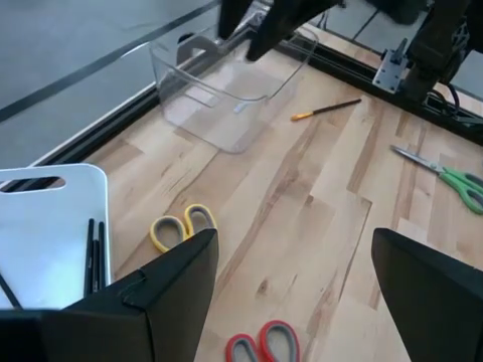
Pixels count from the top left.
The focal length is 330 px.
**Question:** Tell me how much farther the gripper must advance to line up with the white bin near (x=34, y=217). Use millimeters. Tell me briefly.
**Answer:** Roughly 212 mm.

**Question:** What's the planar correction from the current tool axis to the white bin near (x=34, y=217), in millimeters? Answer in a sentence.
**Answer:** Move the gripper 259 mm left and 95 mm down.

